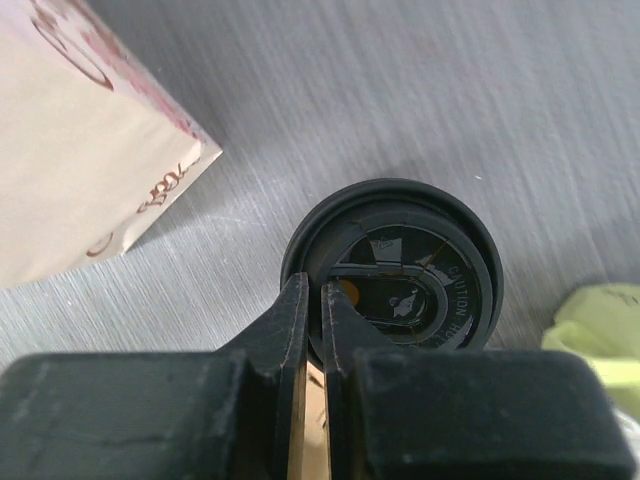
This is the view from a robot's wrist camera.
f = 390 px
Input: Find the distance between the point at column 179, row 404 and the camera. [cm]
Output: 3.1
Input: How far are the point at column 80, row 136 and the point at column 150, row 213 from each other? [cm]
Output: 14.4
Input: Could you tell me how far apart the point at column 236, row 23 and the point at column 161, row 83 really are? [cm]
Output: 6.9
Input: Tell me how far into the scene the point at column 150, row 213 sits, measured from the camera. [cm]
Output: 27.0
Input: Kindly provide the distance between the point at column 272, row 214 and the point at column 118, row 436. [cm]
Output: 27.0
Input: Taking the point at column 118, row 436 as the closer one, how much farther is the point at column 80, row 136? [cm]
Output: 10.2
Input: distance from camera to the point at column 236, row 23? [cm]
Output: 27.7
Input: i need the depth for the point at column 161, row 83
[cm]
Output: 28.1
